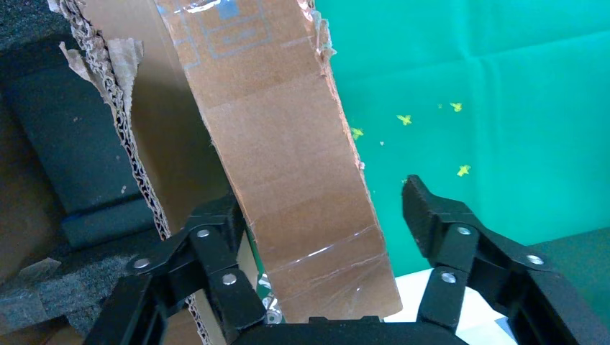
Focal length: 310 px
What distance is the surface at <406, 269> from the camera at?
A: 92 cm B: 43 cm
Answer: B: 43 cm
the depth at the surface at <396, 85>?
A: 23 cm B: 84 cm C: 55 cm D: 35 cm
Answer: D: 35 cm
Tell me the distance from the camera to the surface at <16, 214>.
A: 36 cm B: 26 cm
Answer: A: 36 cm
